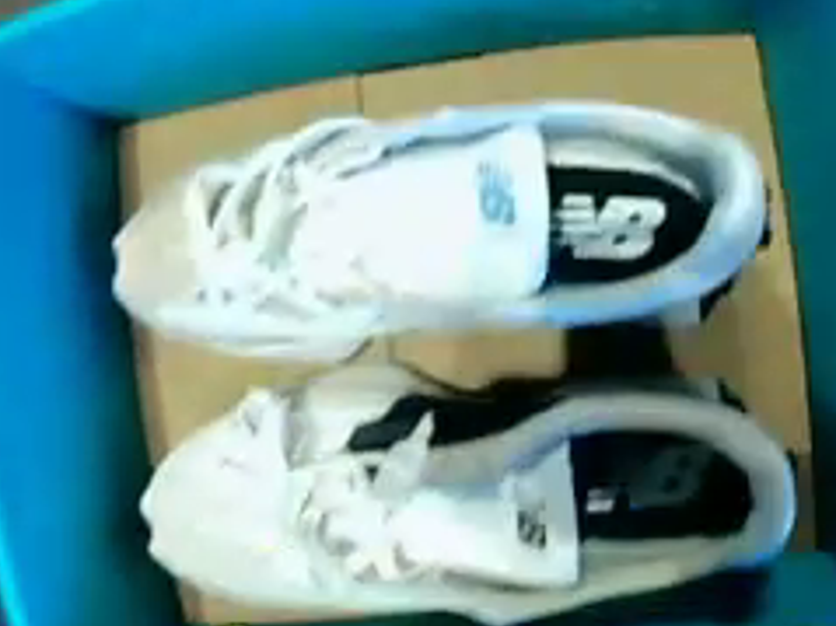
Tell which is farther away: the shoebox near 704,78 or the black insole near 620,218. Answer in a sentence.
The shoebox sits farther back.
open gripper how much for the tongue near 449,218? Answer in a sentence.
I'd say 5.7 cm.
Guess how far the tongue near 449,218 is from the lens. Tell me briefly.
Roughly 26.1 cm from the viewpoint.
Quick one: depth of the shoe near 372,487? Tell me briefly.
Estimated at 27.6 cm.
